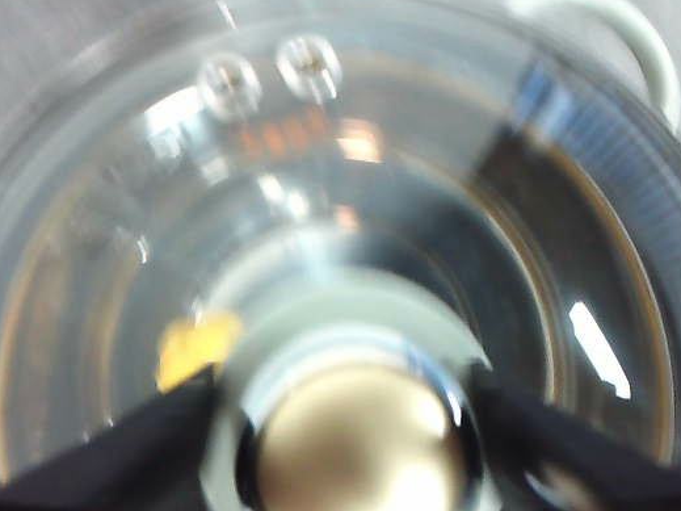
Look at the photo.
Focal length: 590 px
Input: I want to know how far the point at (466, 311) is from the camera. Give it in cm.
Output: Approximately 24.5 centimeters
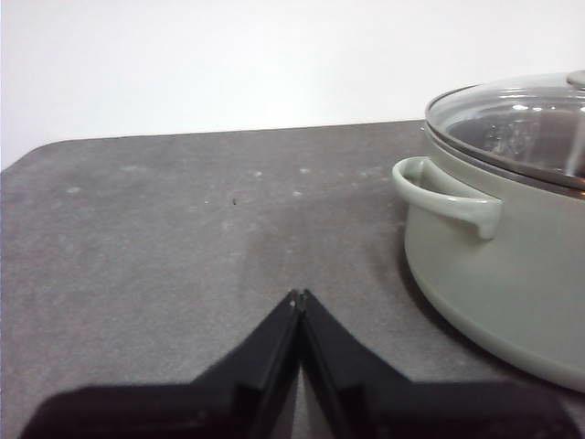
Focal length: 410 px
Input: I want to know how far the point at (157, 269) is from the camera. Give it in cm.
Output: Approximately 38.5 centimeters
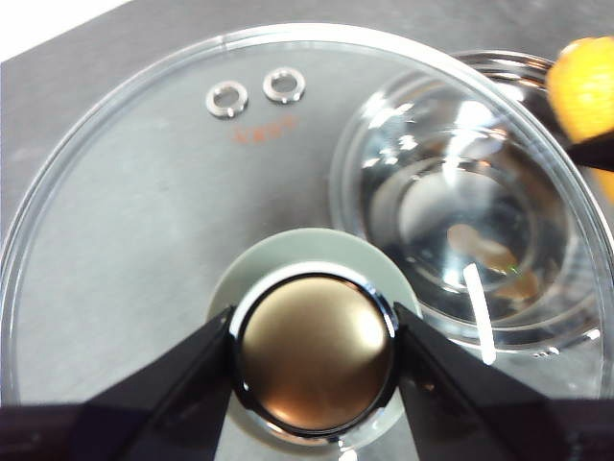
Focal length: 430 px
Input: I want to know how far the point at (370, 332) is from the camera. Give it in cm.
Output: Approximately 11.4 centimeters
